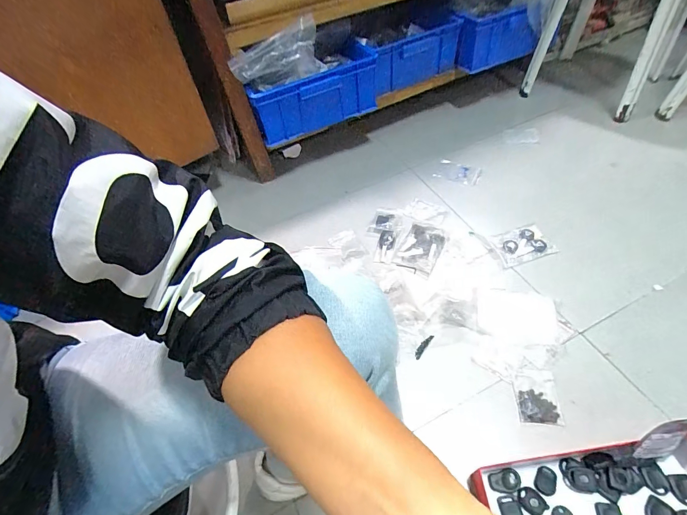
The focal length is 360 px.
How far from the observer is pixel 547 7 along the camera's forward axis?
40.05 inches

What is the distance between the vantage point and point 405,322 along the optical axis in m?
0.726

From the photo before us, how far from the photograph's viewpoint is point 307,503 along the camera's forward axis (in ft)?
1.850

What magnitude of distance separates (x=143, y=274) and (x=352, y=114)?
0.942 metres

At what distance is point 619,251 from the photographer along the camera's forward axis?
0.790 m

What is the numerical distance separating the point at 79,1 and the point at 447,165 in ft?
2.873

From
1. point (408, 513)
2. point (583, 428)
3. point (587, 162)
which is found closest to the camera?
point (408, 513)

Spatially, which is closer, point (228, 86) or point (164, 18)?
point (164, 18)

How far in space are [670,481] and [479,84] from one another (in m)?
1.093

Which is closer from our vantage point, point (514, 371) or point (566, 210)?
point (514, 371)

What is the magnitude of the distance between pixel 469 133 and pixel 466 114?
88 mm

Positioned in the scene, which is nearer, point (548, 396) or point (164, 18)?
point (548, 396)

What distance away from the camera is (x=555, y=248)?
811mm

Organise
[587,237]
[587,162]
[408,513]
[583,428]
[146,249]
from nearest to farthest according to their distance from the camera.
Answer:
[408,513]
[146,249]
[583,428]
[587,237]
[587,162]

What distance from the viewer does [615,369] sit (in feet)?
2.106

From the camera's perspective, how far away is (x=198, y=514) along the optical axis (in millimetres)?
569

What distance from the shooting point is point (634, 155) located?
3.150 feet

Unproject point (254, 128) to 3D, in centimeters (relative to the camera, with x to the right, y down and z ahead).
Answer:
(-22.3, -32.1, 89.5)

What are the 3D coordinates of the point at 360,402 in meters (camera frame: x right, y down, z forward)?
(0.008, 0.074, 0.184)

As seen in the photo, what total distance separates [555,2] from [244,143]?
95.2 cm

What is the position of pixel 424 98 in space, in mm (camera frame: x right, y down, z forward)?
(259, -507, 1148)

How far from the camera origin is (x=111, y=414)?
0.288 metres

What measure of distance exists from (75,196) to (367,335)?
18.2cm
